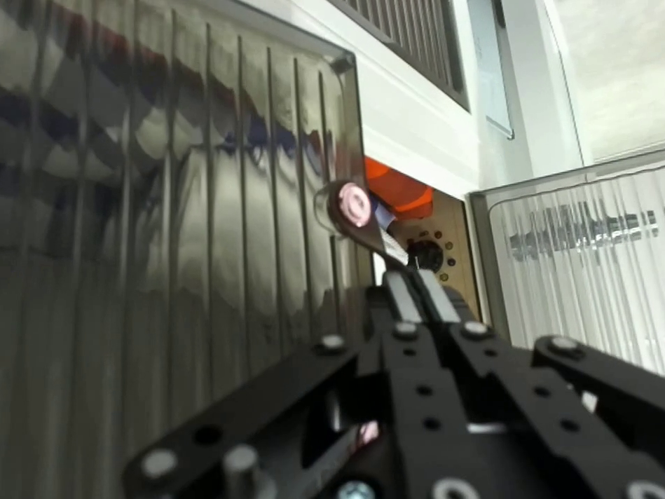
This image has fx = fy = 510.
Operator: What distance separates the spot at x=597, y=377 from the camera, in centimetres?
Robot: 11.3
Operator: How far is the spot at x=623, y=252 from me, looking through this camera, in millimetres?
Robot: 323
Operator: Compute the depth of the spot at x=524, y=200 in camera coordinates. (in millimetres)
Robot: 350
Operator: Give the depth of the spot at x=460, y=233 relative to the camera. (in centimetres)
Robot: 36.3
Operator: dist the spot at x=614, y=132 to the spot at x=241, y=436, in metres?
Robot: 3.046
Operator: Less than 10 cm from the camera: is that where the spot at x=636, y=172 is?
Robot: No
